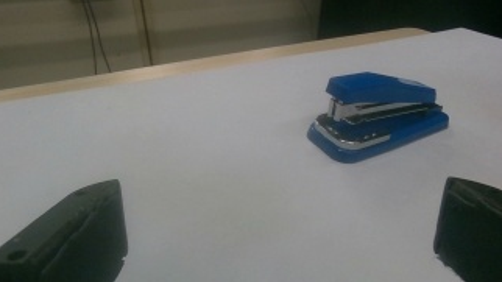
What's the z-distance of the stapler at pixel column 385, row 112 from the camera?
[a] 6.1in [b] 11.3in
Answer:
[b] 11.3in
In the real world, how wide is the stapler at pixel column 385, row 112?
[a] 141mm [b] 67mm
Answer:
[b] 67mm
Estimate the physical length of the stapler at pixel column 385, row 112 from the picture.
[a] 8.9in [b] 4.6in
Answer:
[b] 4.6in
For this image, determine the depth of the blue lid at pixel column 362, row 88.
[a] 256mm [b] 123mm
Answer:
[a] 256mm
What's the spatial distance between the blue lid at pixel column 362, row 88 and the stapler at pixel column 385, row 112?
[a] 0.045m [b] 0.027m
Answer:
[a] 0.045m
